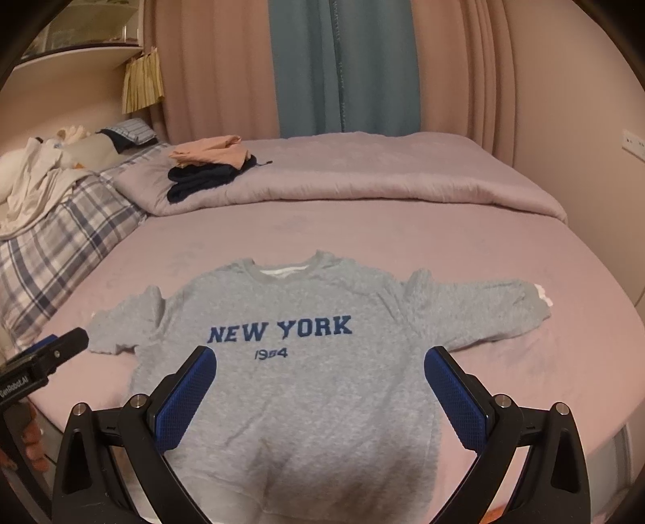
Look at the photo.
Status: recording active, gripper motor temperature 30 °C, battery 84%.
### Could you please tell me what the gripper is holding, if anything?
Nothing; the jaws are open and empty.

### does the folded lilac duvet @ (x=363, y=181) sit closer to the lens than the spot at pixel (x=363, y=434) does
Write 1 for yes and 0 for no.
0

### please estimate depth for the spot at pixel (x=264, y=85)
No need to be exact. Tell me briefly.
Depth: 1061mm.

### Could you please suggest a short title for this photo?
Grey sweatshirt on a pink bed

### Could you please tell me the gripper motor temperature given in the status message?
30 °C

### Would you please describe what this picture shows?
A grey sweatshirt with blue lettering is laid out on a pink bed, with folded bedding, a plaid pillow and other clothes behind it, and black gripper jaws with blue pads in the foreground.

